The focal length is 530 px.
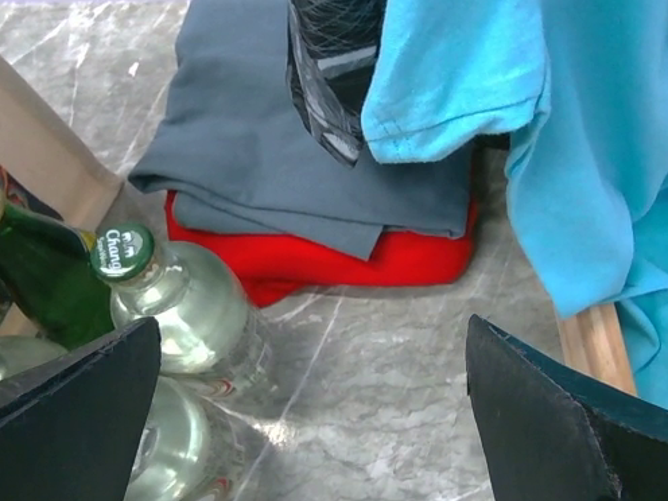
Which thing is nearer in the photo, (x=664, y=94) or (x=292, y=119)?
(x=664, y=94)

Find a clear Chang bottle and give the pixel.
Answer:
(185, 311)

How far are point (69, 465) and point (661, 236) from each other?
0.360 meters

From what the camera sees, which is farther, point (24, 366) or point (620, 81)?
point (24, 366)

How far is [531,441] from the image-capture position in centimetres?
9.8

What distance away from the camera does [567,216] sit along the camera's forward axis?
0.793 ft

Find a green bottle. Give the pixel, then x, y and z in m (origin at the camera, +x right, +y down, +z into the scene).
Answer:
(28, 263), at (-0.143, 0.006, 0.245)

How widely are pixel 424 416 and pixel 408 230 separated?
118 millimetres

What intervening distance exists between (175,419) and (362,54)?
0.180 meters

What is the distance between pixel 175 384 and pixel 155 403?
1.09 inches

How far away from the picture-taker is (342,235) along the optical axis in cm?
34.3

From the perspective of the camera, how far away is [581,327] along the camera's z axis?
0.307 meters

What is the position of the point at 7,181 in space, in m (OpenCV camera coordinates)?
(-0.206, -0.044, 0.329)

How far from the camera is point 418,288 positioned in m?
0.371

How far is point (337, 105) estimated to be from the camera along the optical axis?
0.254 m

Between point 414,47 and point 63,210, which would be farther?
point 63,210

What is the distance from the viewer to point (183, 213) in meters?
0.358

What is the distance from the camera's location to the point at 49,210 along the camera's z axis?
1.228 feet

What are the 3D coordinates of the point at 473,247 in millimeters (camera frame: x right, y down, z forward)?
(100, -2, 380)
